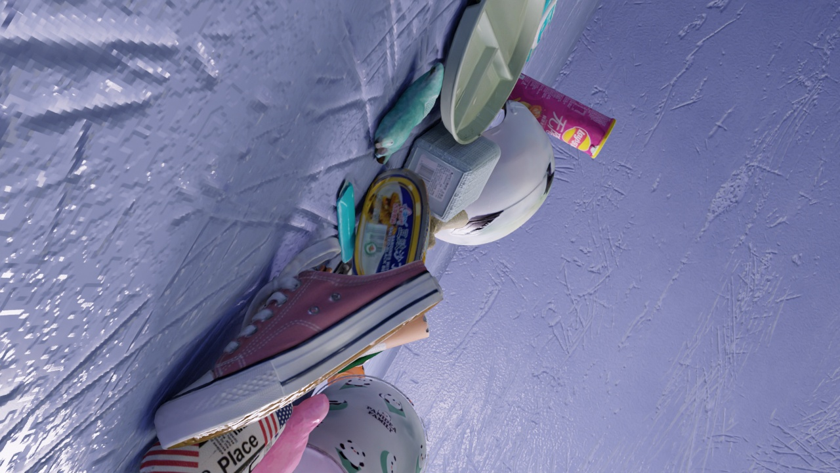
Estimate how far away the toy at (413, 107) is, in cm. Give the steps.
Edges: (443, 69), (374, 153)
Physical size across the line of sight ~ 9.9 cm
Size in the image = sqrt((443 - 374)**2 + (153 - 69)**2) = 109 px
Focal length ~ 600 px
Depth = focal length * physical size / size in the image = 600 * 9.9 / 109 = 54.5 cm
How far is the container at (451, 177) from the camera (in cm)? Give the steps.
Edges: (483, 136), (439, 220)
Physical size across the line of sight ~ 11.7 cm
Size in the image = sqrt((483 - 439)**2 + (220 - 136)**2) = 95 px
Depth = focal length * physical size / size in the image = 600 * 11.7 / 95 = 73.9 cm
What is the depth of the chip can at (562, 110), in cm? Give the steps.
Edges: (511, 92), (606, 140)
Physical size across the line of sight ~ 17.8 cm
Size in the image = sqrt((606 - 511)**2 + (140 - 92)**2) = 106 px
Depth = focal length * physical size / size in the image = 600 * 17.8 / 106 = 100.8 cm
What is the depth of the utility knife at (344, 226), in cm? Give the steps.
Edges: (344, 180), (348, 262)
Physical size across the line of sight ~ 8.0 cm
Size in the image = sqrt((348 - 344)**2 + (262 - 180)**2) = 82 px
Depth = focal length * physical size / size in the image = 600 * 8.0 / 82 = 58.5 cm
